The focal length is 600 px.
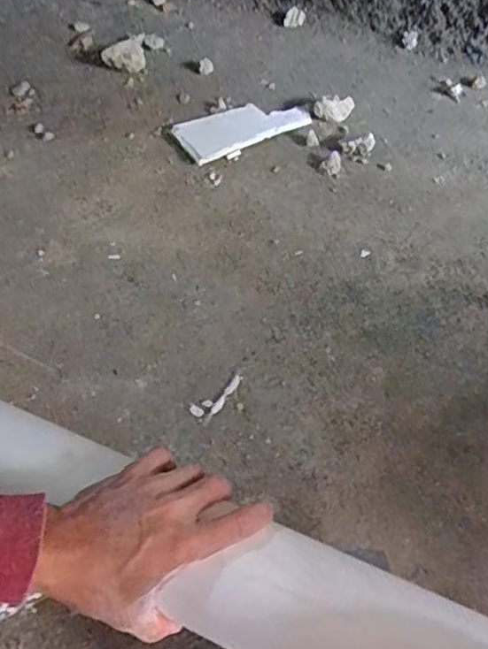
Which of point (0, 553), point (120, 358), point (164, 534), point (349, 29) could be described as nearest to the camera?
point (0, 553)

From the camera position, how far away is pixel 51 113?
101.1 cm

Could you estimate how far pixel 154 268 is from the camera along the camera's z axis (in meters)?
0.809

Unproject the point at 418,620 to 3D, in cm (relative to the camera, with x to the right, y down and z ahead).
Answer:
(10.8, 18.3, 36.9)

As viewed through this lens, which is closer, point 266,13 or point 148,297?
point 148,297

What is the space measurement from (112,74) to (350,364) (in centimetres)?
71.9

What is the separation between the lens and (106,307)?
30.22 inches

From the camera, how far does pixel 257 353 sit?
720mm

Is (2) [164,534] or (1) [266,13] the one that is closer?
(2) [164,534]

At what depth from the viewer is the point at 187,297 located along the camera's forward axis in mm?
776

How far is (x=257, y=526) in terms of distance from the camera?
0.412 metres

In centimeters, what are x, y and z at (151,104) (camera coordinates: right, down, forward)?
(-16.2, -38.5, 103.8)

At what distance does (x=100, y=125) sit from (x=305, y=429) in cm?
65.9

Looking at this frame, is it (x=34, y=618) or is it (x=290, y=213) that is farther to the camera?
(x=290, y=213)

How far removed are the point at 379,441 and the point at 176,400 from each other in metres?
0.230

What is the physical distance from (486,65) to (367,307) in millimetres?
675

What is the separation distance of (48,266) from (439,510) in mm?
571

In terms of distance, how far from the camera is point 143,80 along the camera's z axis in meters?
1.092

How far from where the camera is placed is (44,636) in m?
0.548

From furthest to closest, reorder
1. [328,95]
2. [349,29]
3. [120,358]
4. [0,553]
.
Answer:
[349,29] > [328,95] > [120,358] > [0,553]

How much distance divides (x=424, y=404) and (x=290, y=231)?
0.322 m

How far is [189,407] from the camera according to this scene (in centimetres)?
67.0

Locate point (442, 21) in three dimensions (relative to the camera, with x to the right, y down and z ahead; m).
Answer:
(0.390, -0.597, 1.139)
